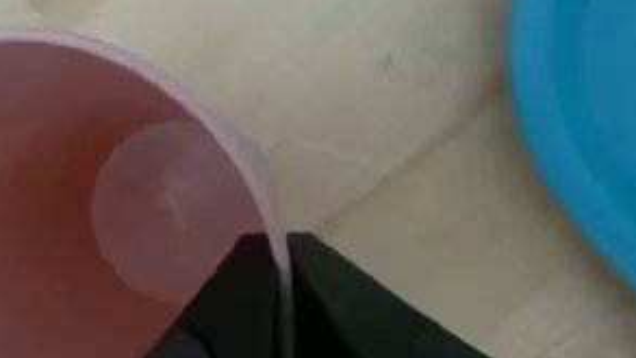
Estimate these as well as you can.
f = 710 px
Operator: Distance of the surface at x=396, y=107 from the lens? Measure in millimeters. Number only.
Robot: 199
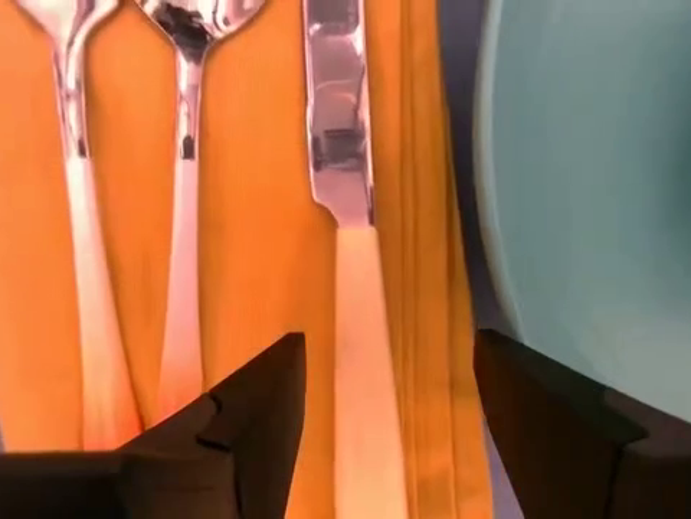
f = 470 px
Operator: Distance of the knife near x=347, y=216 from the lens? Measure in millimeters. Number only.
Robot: 121
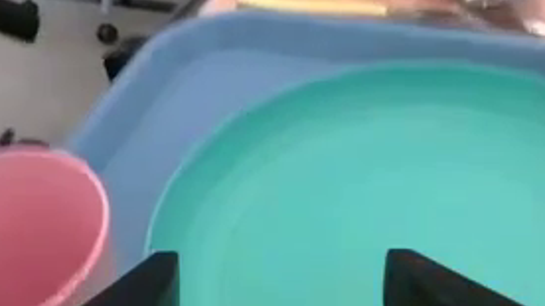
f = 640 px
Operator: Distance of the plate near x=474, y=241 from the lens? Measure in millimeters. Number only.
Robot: 308
